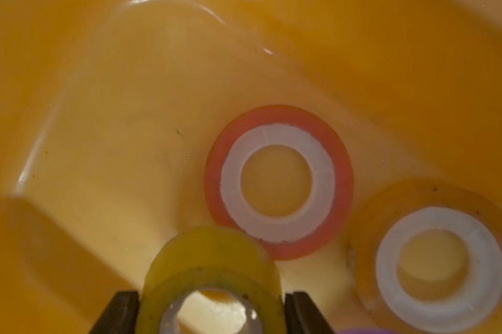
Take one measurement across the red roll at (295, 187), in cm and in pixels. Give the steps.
Physical span ≈ 5.4 cm
Opposite edges: (216, 139), (345, 218)
Span in pixels = sqrt((345 - 216)^2 + (218 - 139)^2) = 151 px
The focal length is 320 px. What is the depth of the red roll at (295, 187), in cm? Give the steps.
Depth = focal length * physical span / span in pixels = 320 * 5.4 / 151 = 11.4 cm
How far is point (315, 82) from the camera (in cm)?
11.7
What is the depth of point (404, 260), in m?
0.12
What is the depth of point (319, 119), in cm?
11.7
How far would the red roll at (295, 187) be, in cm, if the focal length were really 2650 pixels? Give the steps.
Depth = focal length * physical span / span in pixels = 2650 * 5.4 / 151 = 94.8 cm
